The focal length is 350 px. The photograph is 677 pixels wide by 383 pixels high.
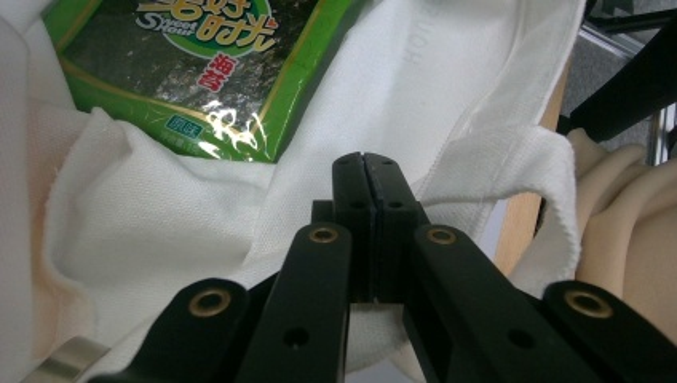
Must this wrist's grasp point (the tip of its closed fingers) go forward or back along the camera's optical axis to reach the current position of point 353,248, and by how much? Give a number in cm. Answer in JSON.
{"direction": "back", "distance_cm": 2.4}

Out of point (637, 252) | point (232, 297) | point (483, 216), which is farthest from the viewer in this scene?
point (637, 252)

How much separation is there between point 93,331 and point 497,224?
0.609 ft

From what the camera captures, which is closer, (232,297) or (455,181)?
(232,297)

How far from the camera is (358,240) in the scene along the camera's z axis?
0.083 meters

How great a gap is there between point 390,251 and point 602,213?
26.0cm

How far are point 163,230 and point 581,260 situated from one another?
27.0cm

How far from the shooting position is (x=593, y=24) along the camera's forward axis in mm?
1130

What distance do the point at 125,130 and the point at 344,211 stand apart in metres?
0.082

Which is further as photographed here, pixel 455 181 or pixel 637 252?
pixel 637 252

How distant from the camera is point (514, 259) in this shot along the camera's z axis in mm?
200

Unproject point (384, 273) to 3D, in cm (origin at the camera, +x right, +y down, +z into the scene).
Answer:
(1.1, 2.0, 8.3)

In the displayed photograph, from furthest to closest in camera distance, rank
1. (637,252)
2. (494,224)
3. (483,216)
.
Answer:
1. (637,252)
2. (494,224)
3. (483,216)

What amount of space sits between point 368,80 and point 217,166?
76 mm

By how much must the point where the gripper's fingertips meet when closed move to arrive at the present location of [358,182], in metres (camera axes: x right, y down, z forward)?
(0.001, 0.002, -0.013)

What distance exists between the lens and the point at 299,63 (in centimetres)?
15.8

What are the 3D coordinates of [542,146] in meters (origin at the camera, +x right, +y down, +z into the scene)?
(0.052, -0.012, 0.087)

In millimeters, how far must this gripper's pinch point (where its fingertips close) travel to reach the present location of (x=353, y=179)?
11

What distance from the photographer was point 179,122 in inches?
5.40

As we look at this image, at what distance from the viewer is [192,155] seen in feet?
0.439

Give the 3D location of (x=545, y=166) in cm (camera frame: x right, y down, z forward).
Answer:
(5.2, -0.6, 8.6)

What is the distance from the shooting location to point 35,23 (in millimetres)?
129

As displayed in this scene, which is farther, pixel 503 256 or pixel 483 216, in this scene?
pixel 503 256

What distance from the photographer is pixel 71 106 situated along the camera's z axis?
0.413 feet

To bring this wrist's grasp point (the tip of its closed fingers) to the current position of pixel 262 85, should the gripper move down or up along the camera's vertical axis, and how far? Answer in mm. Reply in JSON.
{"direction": "up", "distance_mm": 42}

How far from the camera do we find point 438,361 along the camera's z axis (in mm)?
65

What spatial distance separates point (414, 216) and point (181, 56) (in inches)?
4.93
